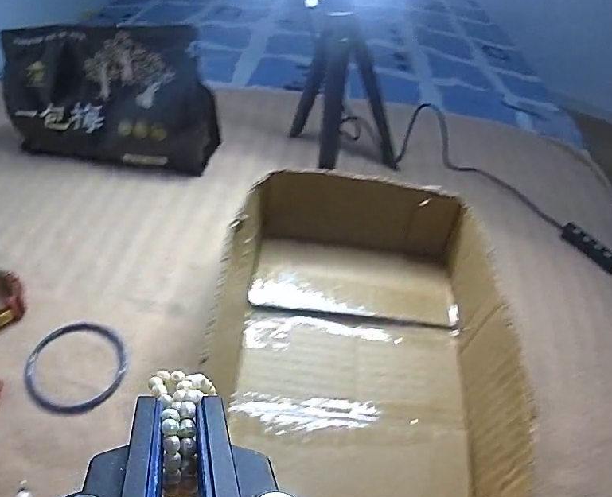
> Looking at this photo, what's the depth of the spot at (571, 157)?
61.1 centimeters
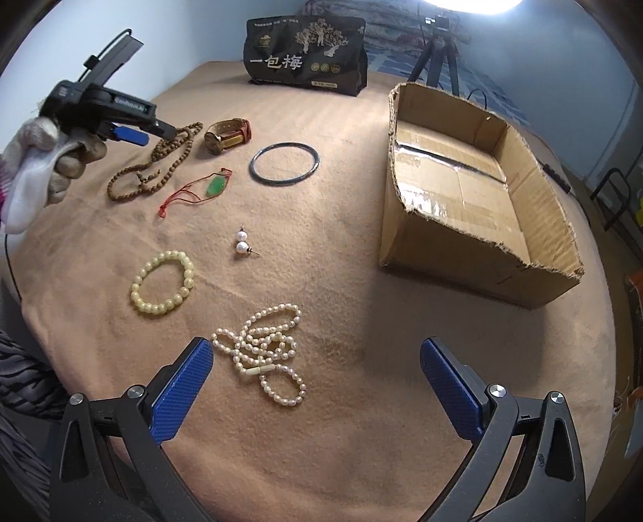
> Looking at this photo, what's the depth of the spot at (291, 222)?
19.8 centimeters
